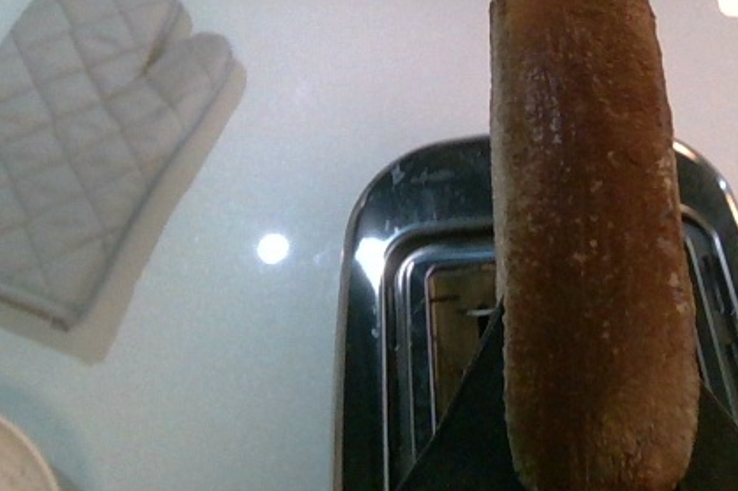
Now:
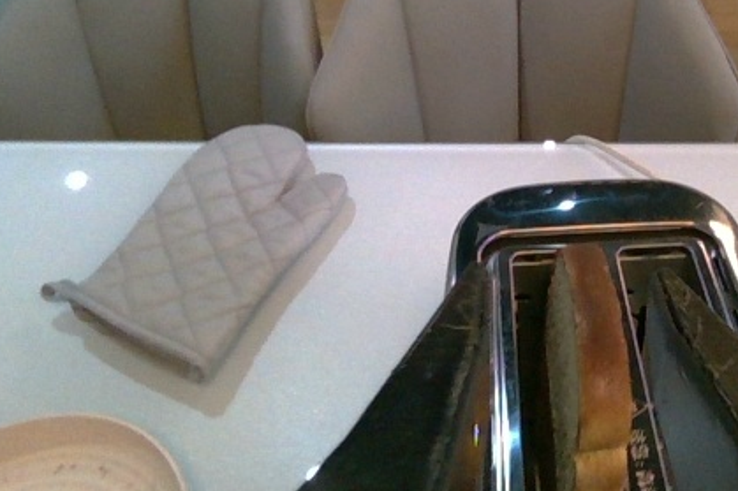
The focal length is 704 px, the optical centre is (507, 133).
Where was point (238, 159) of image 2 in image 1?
[84, 18]
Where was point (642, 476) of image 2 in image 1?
out of view
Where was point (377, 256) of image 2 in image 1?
[277, 141]
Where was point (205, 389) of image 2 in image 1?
[74, 333]
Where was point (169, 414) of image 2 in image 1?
[36, 365]
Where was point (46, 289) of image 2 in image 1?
out of view
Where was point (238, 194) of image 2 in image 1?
[89, 70]
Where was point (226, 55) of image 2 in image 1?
out of view
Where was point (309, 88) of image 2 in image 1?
out of view
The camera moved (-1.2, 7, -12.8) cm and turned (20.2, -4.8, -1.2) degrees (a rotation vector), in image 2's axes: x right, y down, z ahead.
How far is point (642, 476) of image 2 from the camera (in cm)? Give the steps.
In image 1: out of view, so can't triangulate
Depth by eye ≈ 25.6 cm
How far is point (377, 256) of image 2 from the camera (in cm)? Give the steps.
In image 1: (277, 141)
Lens distortion: small
Corrected for the turn = (277, 141) rotated by (-20.2, 4.8, 1.2) degrees = (325, 393)
Disparity in y = 393 − 256 = 137 px
Pixels from centre = 393 − 133 = 260 px
Depth = (focal length × move down − pixels from centre × move ahead) / disparity = (704 × 7 − 260 × (-12.8)) / 137 = (4928 − (-3328)) / 137 = 8256 / 137 = 60.3 cm
